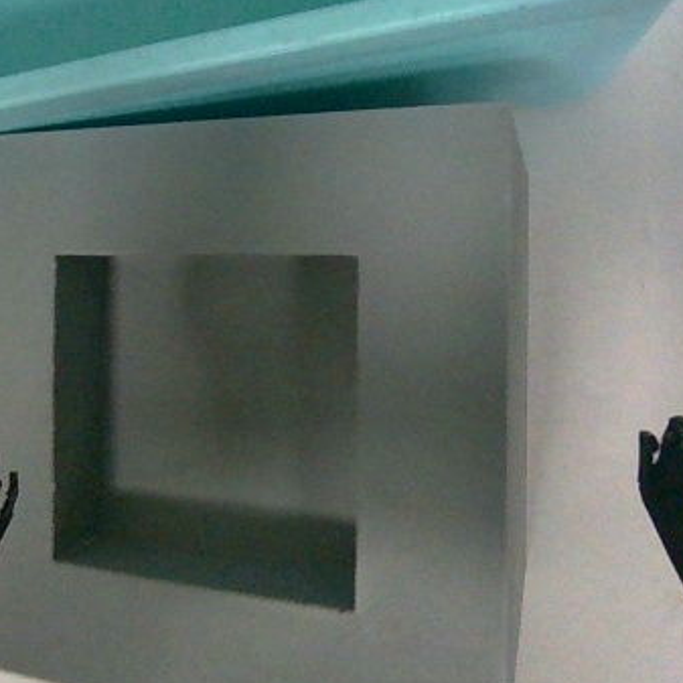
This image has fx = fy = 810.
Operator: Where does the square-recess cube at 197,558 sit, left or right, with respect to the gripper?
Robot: Left, I think.
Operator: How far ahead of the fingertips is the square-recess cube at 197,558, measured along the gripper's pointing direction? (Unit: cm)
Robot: It's 1.8 cm.
